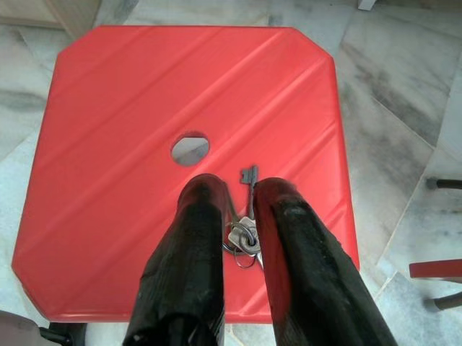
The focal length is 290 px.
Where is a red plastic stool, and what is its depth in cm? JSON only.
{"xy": [130, 108], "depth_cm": 25.9}
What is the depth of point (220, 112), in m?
0.26
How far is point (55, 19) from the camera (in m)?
0.74
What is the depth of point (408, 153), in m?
0.71
